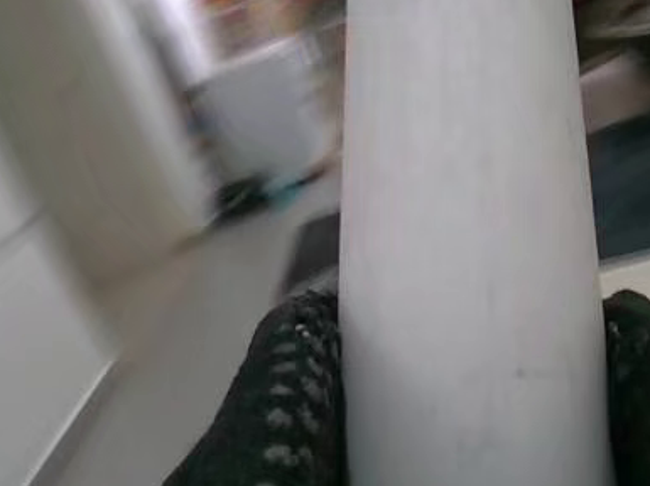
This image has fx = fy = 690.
Length of the straight line joining the surface at 336,363 and the surface at 306,306 (m)? Just the number.
Answer:
0.009
Could you estimate how far the surface at 352,318 is from the camera (m)? Just the number.
Answer:
0.082
The surface at 507,336 from the surface at 573,336, distance (m)? Just the number.
Answer:
0.008
i need the depth for the surface at 573,336
[m] Just the number.
Answer:
0.073
What distance separates the surface at 336,363 from the camera (m)? Just the number.
Answer:
0.080
